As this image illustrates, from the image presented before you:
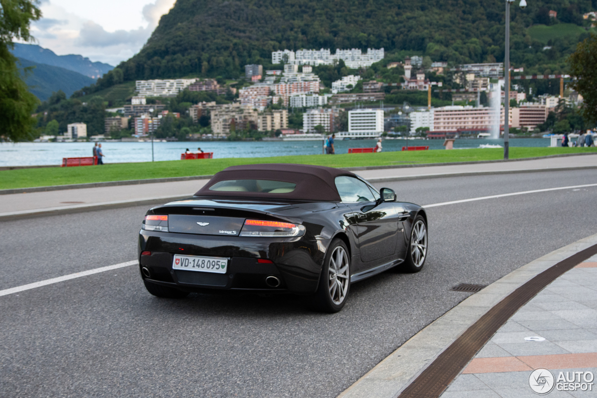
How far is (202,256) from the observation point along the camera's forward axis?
500 cm

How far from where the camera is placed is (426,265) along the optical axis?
24.8 ft

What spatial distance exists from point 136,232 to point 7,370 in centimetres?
632

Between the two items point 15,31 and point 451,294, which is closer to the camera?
point 451,294

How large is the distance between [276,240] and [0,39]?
1199 inches

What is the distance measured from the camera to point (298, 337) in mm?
4668

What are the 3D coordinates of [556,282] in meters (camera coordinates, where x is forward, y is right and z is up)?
(6.01, 2.55, -0.82)

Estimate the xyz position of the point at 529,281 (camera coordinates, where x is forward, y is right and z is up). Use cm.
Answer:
(605, 230, -82)

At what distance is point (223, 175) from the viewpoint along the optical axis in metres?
6.17

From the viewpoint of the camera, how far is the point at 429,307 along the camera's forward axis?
18.3 feet

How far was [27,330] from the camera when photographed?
4.75 meters

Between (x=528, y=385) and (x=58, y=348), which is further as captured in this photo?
(x=58, y=348)

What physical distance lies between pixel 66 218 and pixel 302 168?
7577 mm

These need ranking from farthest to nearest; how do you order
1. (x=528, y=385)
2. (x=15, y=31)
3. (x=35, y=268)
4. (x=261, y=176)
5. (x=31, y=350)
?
1. (x=15, y=31)
2. (x=35, y=268)
3. (x=261, y=176)
4. (x=31, y=350)
5. (x=528, y=385)

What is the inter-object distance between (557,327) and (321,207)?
7.01ft

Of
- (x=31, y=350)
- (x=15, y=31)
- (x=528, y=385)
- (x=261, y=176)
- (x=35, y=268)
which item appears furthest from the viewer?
(x=15, y=31)

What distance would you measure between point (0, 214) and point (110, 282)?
6636 millimetres

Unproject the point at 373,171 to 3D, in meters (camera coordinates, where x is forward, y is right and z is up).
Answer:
(24.33, 3.01, 1.10)

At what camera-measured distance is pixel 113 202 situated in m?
13.9

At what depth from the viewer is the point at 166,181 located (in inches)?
821

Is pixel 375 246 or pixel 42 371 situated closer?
pixel 42 371

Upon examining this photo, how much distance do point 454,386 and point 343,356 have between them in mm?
986

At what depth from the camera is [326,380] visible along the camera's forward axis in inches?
148
